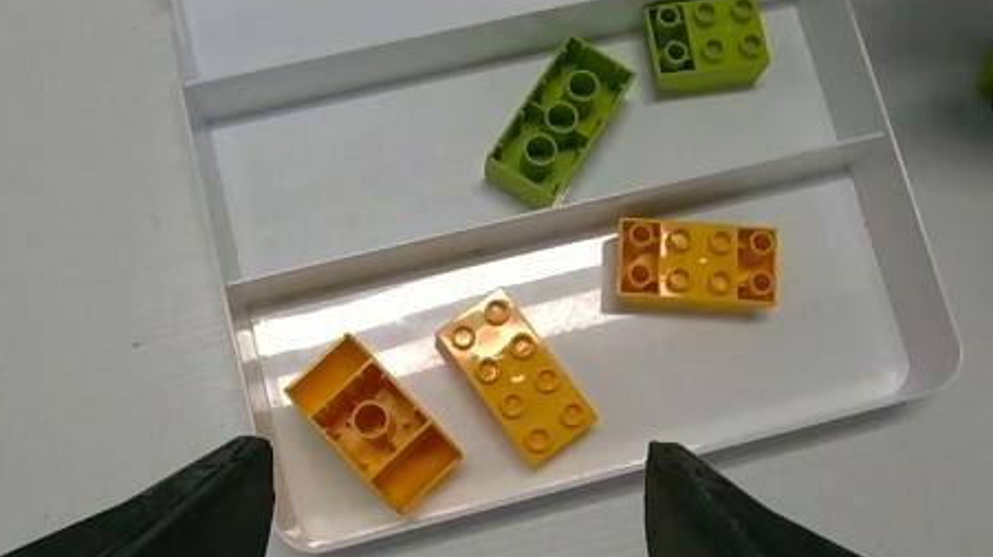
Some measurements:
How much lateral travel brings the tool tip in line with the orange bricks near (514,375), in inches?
Right by 0.6 in
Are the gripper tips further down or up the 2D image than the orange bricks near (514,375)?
Down
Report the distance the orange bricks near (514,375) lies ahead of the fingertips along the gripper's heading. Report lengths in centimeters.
12.2 cm
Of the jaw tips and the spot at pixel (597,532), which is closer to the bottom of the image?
The spot at pixel (597,532)
